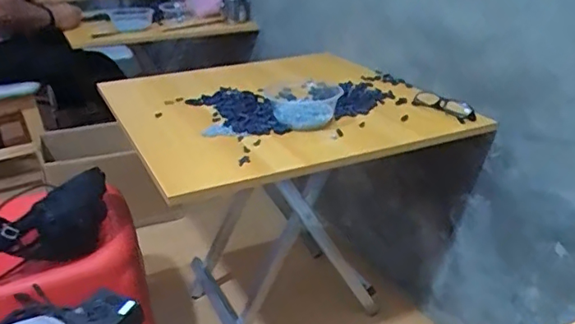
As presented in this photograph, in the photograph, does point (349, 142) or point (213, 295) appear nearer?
point (349, 142)

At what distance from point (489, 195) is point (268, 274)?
0.47 m

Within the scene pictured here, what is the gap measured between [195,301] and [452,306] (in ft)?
1.96

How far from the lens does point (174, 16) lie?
192.3 centimetres

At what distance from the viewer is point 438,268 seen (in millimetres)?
1220

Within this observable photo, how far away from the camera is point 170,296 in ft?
4.63

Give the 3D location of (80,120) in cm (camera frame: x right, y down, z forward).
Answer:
(-75.2, -15.0, 197.4)

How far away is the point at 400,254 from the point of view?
1.28 m

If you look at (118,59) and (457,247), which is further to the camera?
(118,59)

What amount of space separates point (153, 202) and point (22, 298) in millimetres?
774

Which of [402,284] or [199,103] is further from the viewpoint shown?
[402,284]

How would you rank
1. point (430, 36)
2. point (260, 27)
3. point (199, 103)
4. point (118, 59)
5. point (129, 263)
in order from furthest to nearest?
1. point (118, 59)
2. point (260, 27)
3. point (430, 36)
4. point (199, 103)
5. point (129, 263)

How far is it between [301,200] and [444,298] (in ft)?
1.40

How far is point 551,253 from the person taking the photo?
923 mm

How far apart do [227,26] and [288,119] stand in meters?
0.99

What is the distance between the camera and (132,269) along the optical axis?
93.6cm

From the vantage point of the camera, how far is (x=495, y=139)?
0.98 metres

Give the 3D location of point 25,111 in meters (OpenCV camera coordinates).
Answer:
(-0.841, -0.162, 1.744)

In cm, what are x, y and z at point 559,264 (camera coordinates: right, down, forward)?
(46.0, 17.3, 91.9)

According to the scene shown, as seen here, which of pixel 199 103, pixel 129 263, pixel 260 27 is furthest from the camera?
pixel 260 27

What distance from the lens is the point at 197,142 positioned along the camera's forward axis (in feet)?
3.71

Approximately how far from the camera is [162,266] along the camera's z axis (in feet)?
4.74

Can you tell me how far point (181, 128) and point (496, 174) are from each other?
61.2 centimetres
